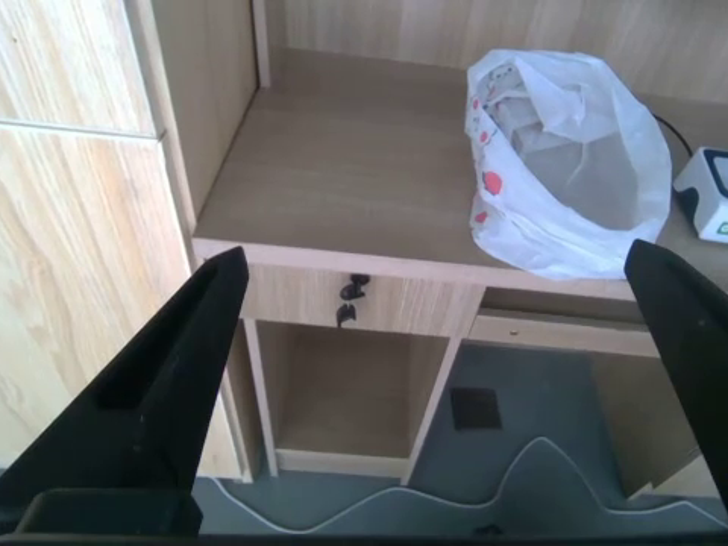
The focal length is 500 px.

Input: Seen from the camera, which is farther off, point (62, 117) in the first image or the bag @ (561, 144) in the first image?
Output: the bag @ (561, 144) in the first image
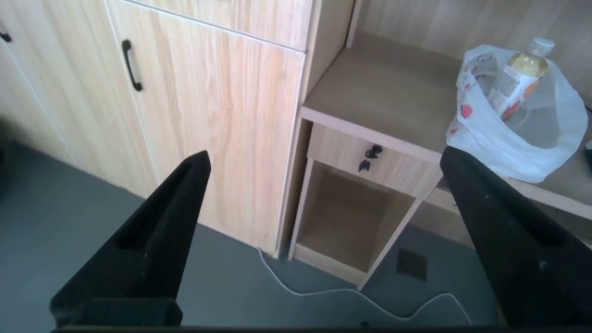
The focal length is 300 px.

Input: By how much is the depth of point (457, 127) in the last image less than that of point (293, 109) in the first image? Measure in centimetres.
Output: 9.5cm
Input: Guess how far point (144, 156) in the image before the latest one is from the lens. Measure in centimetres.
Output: ~43.2cm
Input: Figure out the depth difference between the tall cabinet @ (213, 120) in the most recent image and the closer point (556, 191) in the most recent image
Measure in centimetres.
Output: ~16.8cm
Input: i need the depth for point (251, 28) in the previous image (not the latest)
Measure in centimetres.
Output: ~62.2cm
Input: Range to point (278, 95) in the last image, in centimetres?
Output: ~59.6cm
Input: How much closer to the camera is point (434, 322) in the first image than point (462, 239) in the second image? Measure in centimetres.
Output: 56.7cm
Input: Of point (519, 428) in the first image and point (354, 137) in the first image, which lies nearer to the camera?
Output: point (354, 137) in the first image
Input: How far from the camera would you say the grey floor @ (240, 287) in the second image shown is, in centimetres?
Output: ~98.1cm
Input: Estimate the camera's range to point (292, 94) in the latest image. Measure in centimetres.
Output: ~58.4cm
